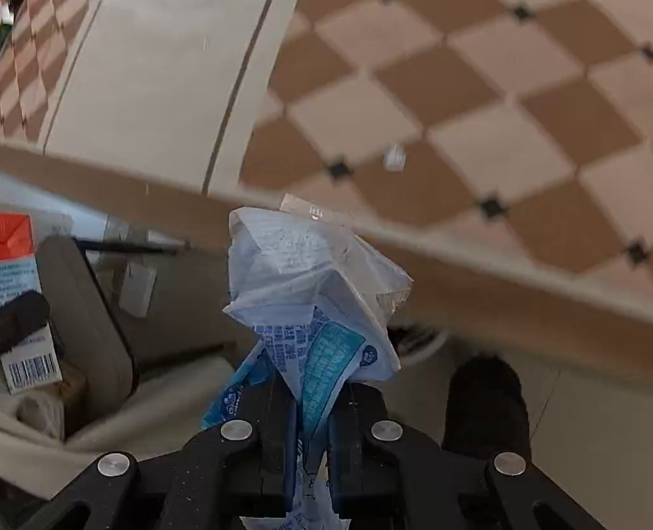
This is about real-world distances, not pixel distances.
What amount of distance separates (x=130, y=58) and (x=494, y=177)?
32.5 cm

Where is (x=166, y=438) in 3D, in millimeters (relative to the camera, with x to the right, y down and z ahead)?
(-352, 393, 779)

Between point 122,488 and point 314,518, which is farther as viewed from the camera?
point 314,518

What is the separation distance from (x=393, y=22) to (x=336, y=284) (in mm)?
203

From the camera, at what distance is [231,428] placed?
0.08 meters

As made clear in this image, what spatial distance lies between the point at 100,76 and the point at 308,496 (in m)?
0.40

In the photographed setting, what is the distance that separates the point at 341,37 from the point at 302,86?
0.141 ft

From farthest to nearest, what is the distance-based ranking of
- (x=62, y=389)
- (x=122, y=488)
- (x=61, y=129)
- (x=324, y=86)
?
(x=62, y=389)
(x=61, y=129)
(x=324, y=86)
(x=122, y=488)

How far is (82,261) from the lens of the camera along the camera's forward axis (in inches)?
27.39

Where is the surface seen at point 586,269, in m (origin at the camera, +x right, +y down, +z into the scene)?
(0.139, 0.003, 0.180)

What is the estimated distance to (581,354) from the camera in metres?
0.18

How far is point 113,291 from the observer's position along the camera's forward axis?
1.22 metres

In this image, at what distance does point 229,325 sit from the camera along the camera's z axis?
3.564 ft

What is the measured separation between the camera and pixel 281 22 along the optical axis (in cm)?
24.4

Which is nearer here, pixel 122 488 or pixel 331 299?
pixel 122 488

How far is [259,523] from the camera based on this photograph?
0.326 ft

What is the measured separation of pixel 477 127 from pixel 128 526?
0.23 meters

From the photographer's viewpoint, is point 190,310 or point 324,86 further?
point 190,310

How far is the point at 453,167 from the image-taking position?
0.21 metres

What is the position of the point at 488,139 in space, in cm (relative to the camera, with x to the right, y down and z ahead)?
(9.0, -6.8, 19.9)

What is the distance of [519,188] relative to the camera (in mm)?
193

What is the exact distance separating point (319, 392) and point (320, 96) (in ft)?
0.65

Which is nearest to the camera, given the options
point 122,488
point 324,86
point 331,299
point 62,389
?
point 122,488
